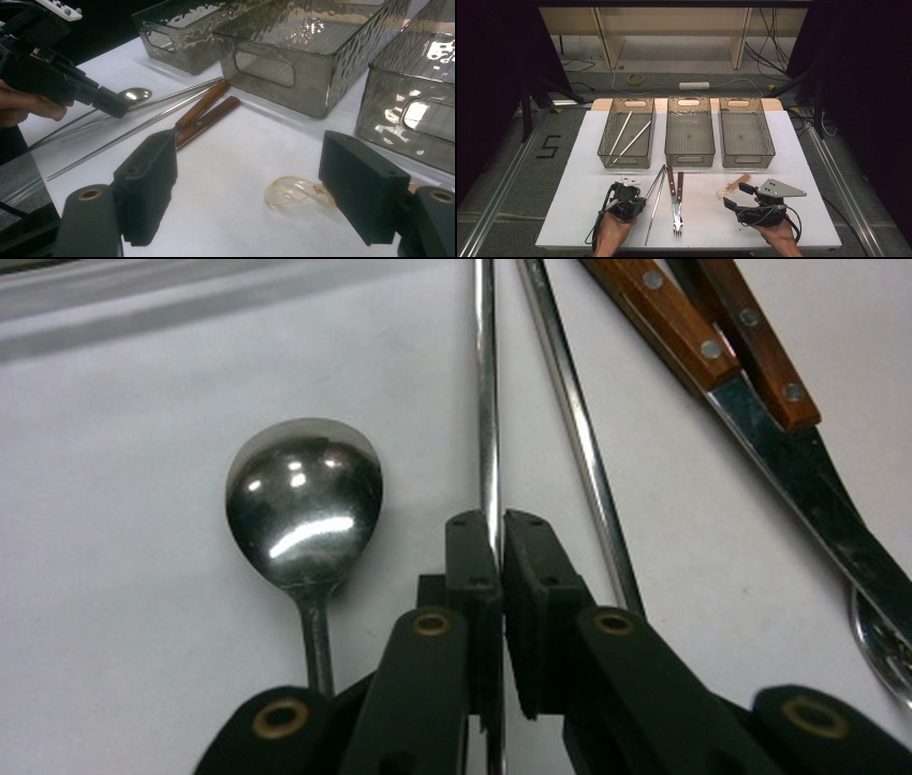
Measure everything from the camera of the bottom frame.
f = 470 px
The distance from the camera to the spoon located at (302, 503) is 10.8 cm.
The direct distance between the spoon located at (302, 503) and the handles located at (697, 333) works out to 12.0 cm.
The estimated distance from the spot at pixel (445, 661) to the spot at pixel (394, 337) is 10.7 cm.
In the depth comparison of the spot at pixel (445, 661) and the rod located at (486, 389), the closer one is the spot at pixel (445, 661).
The handles located at (697, 333) lie at roughly 13.5 cm from the camera.
The distance between the camera and the spot at pixel (394, 337) comes out to 13.7 cm.
From the lens, the spot at pixel (192, 472) is about 11.9 cm away.
